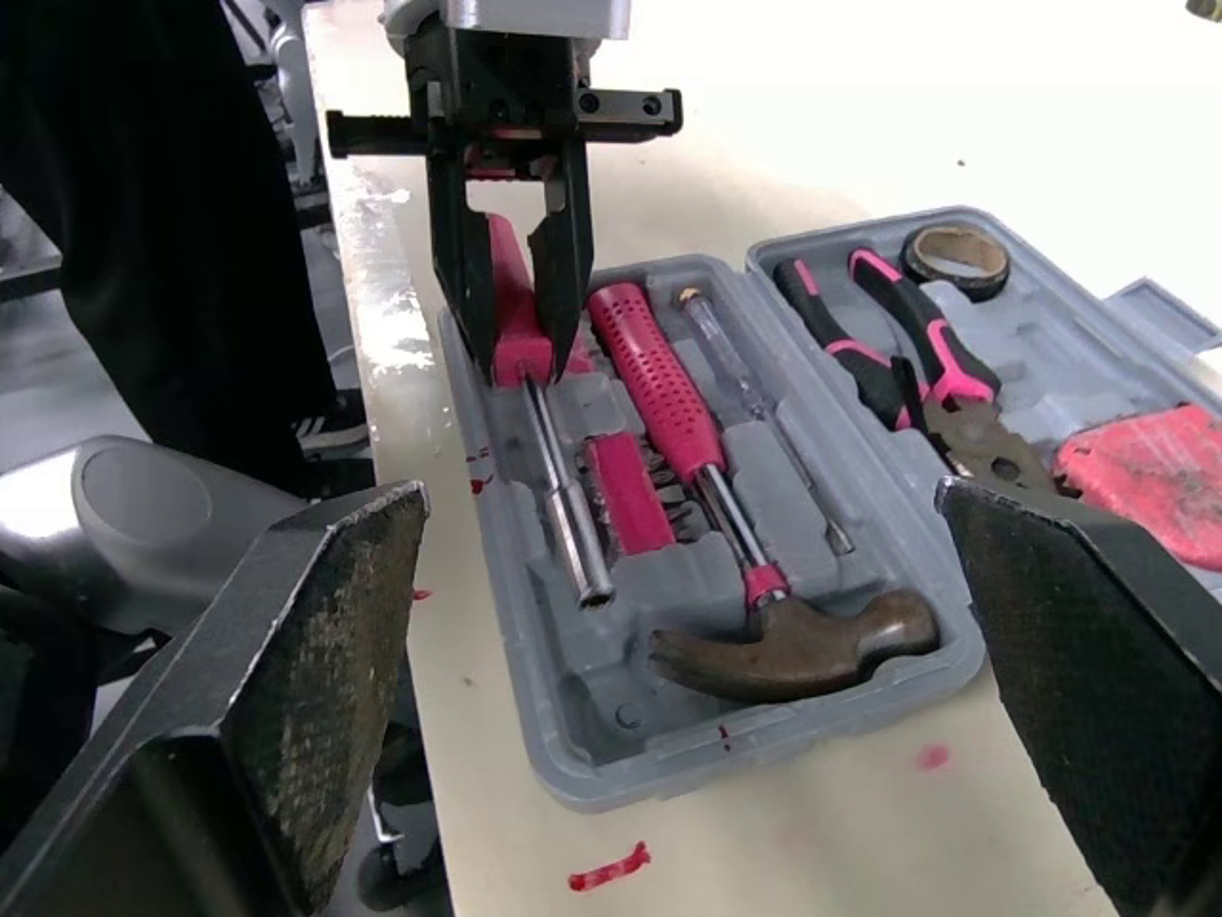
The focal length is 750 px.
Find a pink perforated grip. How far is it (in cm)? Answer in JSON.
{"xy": [663, 392], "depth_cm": 25.3}
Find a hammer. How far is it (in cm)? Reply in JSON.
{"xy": [808, 654], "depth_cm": 18.9}
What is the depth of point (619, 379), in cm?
27.2
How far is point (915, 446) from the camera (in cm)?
23.9
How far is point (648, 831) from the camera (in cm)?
17.9
